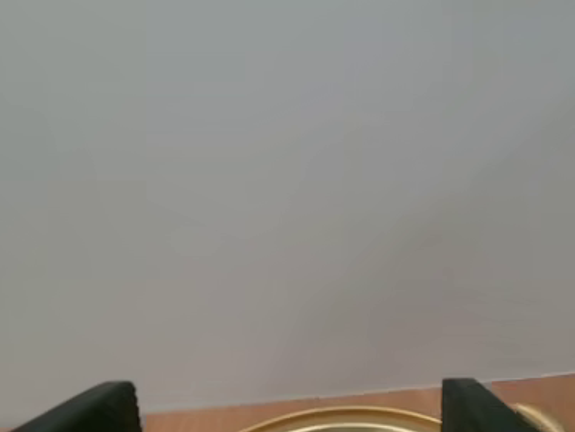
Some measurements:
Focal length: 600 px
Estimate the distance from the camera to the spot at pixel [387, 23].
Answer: The spot at pixel [387, 23] sits about 0.362 metres away.
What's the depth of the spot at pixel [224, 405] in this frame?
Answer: 0.450 metres from the camera.
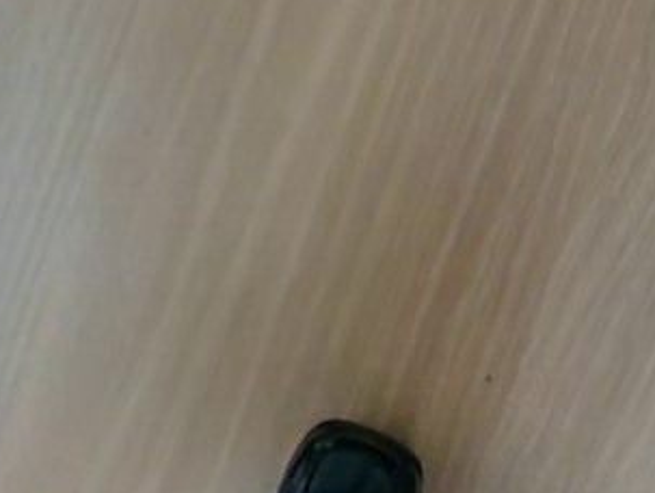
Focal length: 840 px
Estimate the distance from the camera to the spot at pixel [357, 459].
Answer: The spot at pixel [357, 459] sits about 0.168 metres away.
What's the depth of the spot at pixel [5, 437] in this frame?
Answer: 0.195 metres from the camera.
